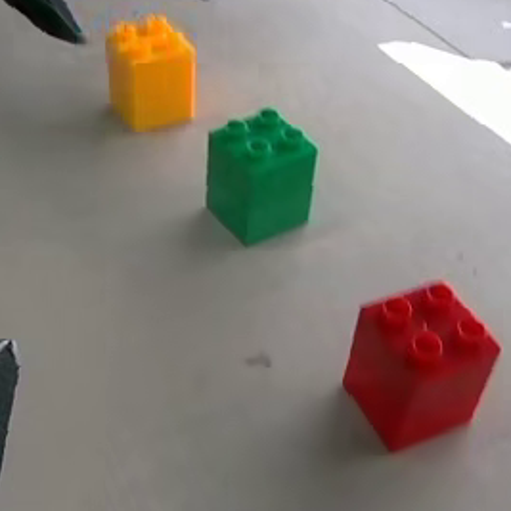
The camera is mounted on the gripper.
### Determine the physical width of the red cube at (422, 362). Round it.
2 in

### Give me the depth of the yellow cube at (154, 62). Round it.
13 in

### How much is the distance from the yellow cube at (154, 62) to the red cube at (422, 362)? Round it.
7 in

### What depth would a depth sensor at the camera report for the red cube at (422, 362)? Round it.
8 in

